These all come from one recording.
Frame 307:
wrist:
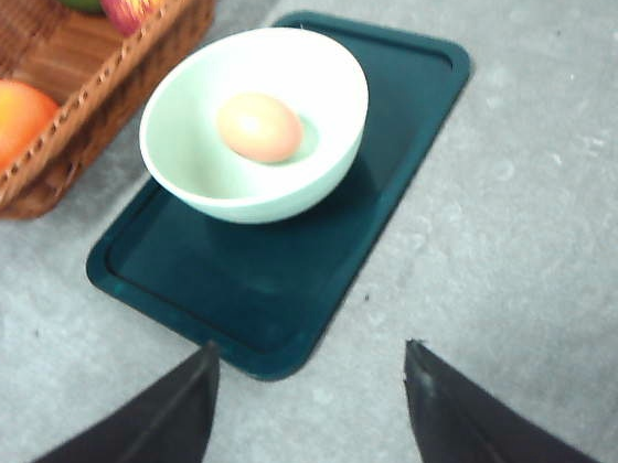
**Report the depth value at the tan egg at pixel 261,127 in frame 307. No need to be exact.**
Approximately 0.30 metres.

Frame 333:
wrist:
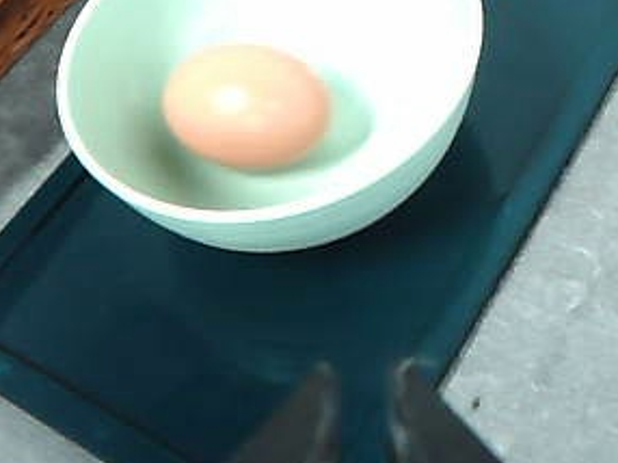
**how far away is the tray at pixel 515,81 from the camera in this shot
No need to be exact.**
Roughly 0.35 metres.

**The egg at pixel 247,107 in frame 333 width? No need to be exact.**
The egg at pixel 247,107 in frame 333: about 0.06 metres.

